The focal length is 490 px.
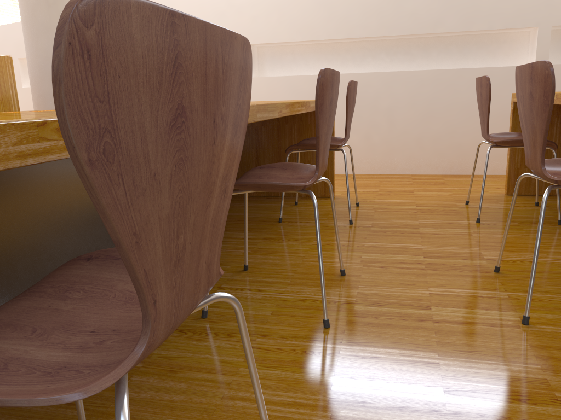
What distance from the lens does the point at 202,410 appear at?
1.00 metres

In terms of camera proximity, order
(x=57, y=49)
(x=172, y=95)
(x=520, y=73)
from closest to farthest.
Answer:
(x=57, y=49) → (x=172, y=95) → (x=520, y=73)

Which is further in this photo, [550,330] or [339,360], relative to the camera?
[550,330]

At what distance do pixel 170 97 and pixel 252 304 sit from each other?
1.17 metres

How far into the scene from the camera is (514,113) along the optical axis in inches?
112

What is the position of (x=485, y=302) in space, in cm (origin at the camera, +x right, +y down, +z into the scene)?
(62, 28, 146)

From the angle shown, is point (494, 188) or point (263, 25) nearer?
point (494, 188)

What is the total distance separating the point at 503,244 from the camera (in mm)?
1659

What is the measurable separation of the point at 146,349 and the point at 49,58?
2.20 m

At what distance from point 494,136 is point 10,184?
2277mm

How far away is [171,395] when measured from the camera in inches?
41.3

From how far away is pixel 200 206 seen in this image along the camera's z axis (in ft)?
1.62

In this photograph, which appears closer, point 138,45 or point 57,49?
point 57,49

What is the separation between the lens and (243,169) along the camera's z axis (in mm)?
3144

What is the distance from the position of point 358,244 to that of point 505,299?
2.33 ft

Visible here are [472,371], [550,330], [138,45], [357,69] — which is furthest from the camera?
[357,69]

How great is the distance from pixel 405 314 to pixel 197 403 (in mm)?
664

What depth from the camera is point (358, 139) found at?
387 cm

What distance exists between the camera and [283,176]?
1.59 metres

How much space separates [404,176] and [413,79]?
742mm

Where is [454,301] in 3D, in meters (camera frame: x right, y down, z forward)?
(0.53, 0.28, 1.48)

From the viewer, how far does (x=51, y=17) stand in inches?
86.6

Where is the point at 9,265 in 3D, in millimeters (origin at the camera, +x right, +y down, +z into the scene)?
(-800, 164, 1432)
